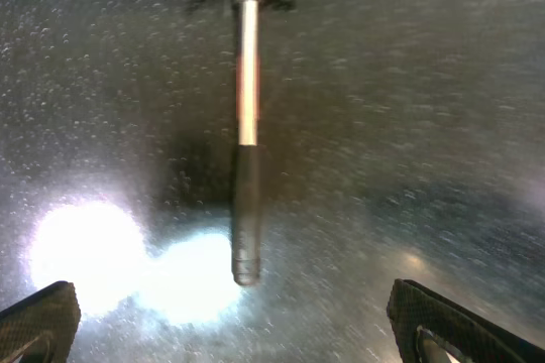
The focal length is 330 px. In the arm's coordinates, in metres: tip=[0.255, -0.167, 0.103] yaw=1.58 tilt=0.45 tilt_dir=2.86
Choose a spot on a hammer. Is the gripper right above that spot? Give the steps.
Hammer: at (244, 192)
Where the gripper would land: (213, 224)
Offset right in the picture ~ 0.017 m
Offset up in the picture ~ 0.021 m
Picture right, in the arm's axes = (cos(yaw), sin(yaw)) = (cos(1.58), sin(1.58)) = (-0.009, 1.000)
Picture up, in the arm's axes = (-sin(yaw), cos(yaw)) = (-1.000, -0.009)
Move = offset right * picture right + offset up * picture up = 0.017 * (-0.009, 1.000) + 0.021 * (-1.000, -0.009) = (-0.021, 0.017) m
New position = tip + move = (0.255, -0.167) + (-0.021, 0.017) = (0.234, -0.150) m
Distance to move = sqrt((-0.021)**2 + 0.017**2) = 0.027 m
Lined up (within 0.02 m)? 0.027 >= 0.02, so no
